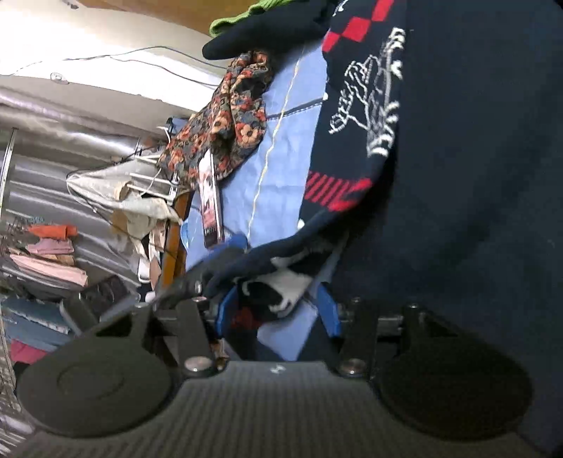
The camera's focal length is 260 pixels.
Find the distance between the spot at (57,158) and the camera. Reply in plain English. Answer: It's 161.5 cm away.
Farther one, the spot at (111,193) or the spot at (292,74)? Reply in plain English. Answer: It's the spot at (111,193).
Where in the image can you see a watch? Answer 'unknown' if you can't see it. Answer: unknown
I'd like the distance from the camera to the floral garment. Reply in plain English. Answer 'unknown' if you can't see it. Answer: I'd estimate 38.7 cm.
